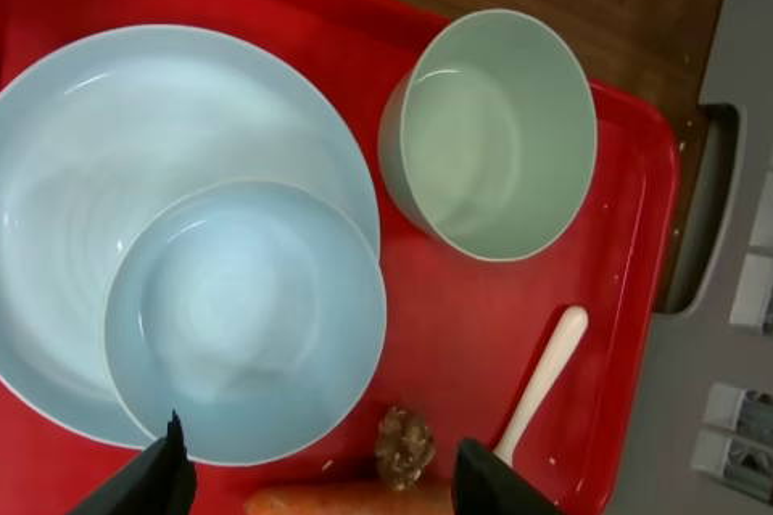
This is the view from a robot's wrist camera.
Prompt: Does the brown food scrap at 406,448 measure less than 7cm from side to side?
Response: Yes

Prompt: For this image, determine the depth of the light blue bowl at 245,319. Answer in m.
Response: Close to 0.262m.

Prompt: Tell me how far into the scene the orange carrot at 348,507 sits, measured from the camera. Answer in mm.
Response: Maybe 278mm.

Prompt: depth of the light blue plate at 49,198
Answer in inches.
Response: The depth is 8.8in.

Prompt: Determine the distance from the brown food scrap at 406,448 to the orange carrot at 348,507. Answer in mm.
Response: It comes to 44mm.

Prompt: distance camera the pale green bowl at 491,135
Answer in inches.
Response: The depth is 12.1in.

